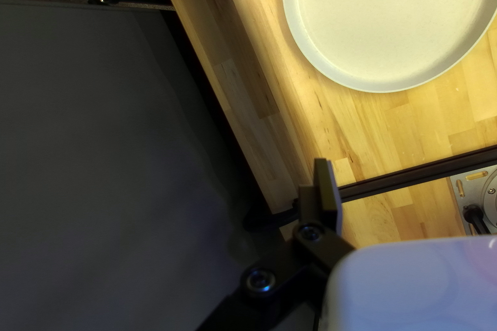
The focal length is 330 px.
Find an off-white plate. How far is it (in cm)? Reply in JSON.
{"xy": [382, 44], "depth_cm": 41.8}
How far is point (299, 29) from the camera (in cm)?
42.5
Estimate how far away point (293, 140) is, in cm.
49.8
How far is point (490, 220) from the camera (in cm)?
47.8
